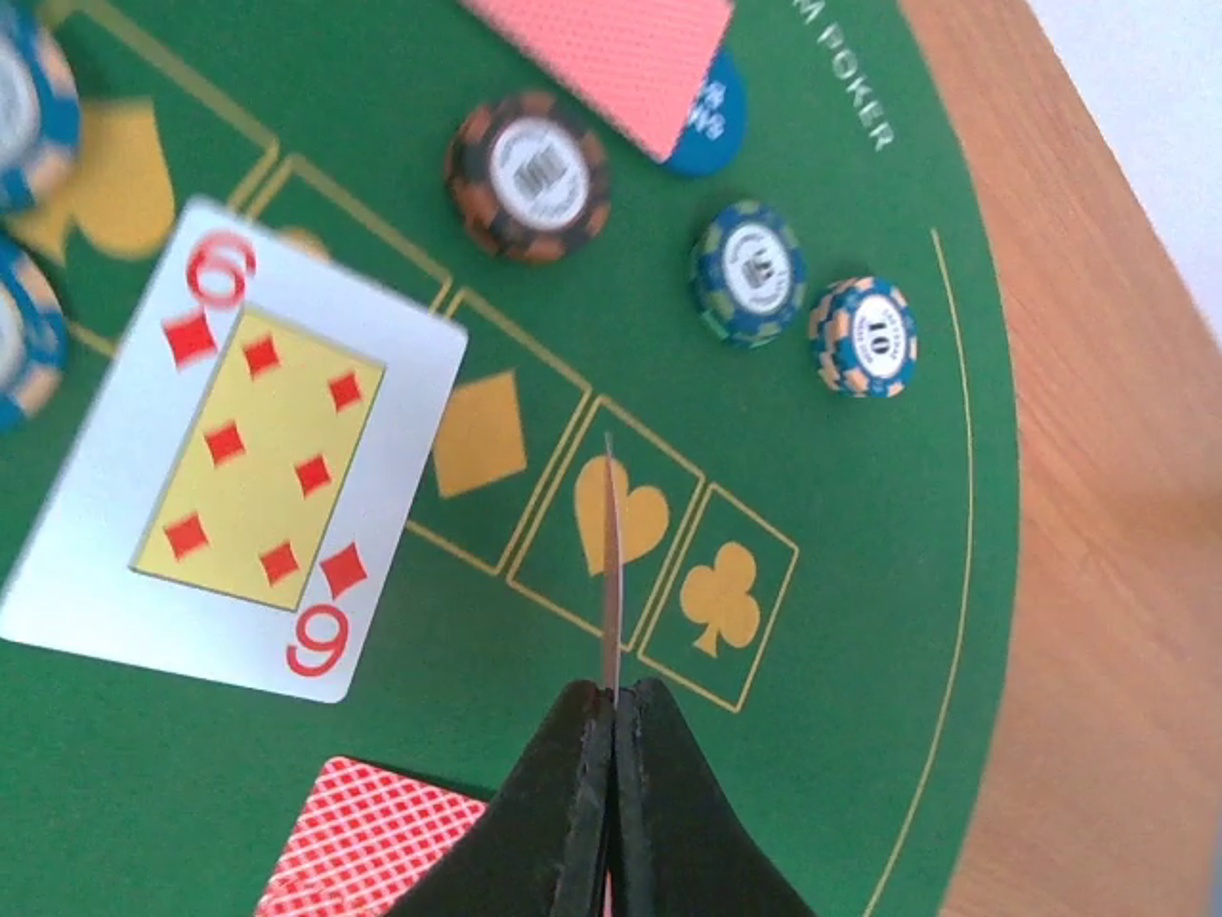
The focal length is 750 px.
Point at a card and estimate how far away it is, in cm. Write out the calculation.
Location: (218, 530)
Edge pixels: (161, 669), (349, 272)
Size in the image = √((349 - 161)² + (669 - 272)²) = 439 px
Real size ≈ 8.9 cm
Depth = focal length · real size / size in the image = 750 · 8.9 / 439 = 15.2 cm
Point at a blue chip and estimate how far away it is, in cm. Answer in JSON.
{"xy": [715, 132], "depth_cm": 22.3}
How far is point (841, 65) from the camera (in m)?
0.27
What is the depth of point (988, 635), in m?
0.30
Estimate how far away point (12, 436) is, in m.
0.13
